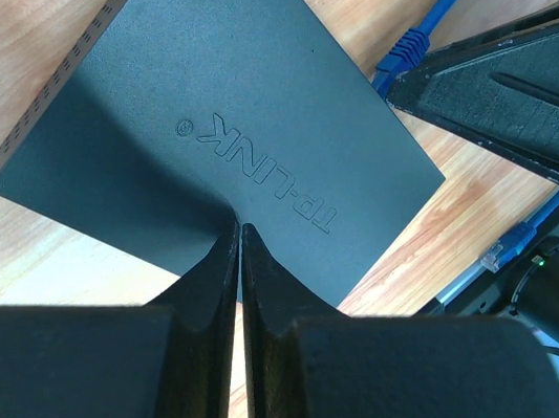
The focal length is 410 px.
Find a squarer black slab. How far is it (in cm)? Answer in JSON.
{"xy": [206, 103], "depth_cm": 12.5}
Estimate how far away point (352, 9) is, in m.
0.16
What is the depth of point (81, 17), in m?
0.12
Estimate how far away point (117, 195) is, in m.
0.13
